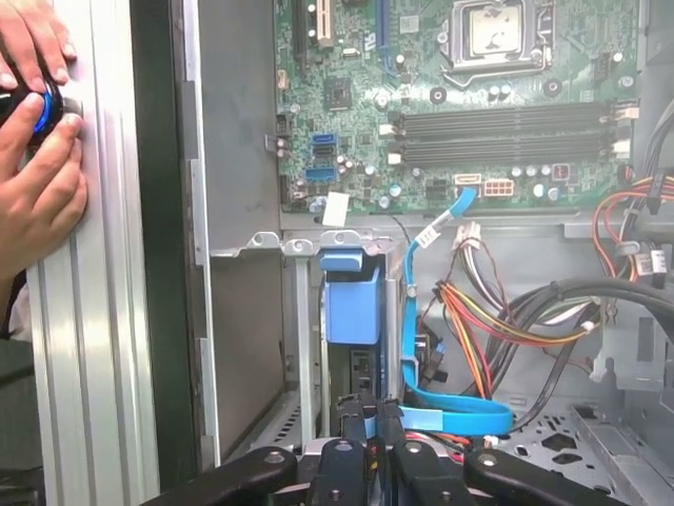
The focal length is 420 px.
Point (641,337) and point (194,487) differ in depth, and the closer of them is point (194,487).
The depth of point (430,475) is 97 millimeters.
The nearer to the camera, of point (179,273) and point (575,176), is point (179,273).
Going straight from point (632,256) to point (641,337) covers 50 millimeters.
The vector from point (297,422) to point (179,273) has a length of 139 millimeters.
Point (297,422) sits 266 millimeters from the camera.
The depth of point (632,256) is 259 millimeters.
